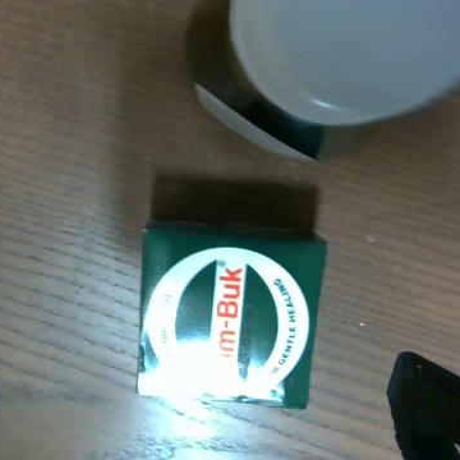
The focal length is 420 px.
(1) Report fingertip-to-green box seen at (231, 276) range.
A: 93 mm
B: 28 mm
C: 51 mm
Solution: C
